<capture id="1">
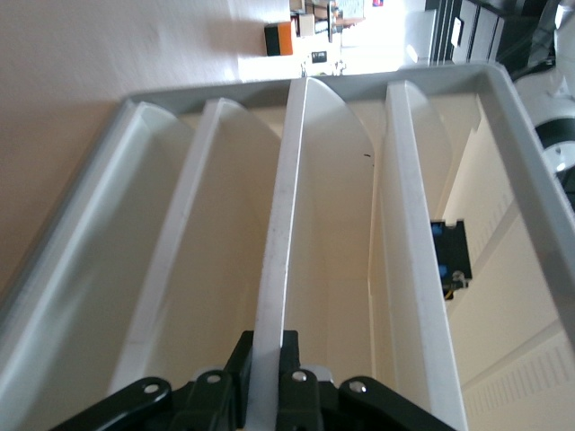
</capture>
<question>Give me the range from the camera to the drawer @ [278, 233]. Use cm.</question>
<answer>17.2 centimeters</answer>
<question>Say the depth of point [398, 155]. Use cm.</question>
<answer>20.4 centimeters</answer>
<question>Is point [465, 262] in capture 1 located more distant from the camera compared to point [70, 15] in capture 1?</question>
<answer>nope</answer>
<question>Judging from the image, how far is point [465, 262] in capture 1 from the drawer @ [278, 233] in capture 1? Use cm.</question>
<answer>9.7 centimeters</answer>
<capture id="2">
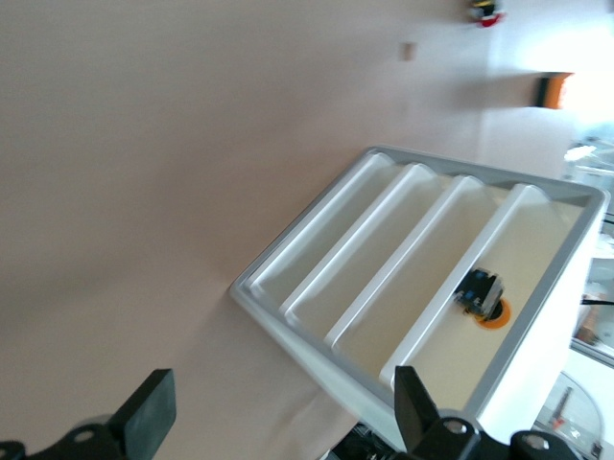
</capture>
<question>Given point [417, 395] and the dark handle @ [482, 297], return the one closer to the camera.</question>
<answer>point [417, 395]</answer>
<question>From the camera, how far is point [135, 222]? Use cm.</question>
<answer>34.1 centimeters</answer>
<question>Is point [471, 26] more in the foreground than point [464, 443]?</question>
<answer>nope</answer>
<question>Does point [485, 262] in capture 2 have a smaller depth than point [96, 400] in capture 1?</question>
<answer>nope</answer>
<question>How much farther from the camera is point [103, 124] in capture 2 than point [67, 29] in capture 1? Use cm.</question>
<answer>6.6 centimeters</answer>
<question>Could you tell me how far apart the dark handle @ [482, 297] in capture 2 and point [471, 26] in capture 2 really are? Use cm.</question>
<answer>52.1 centimeters</answer>
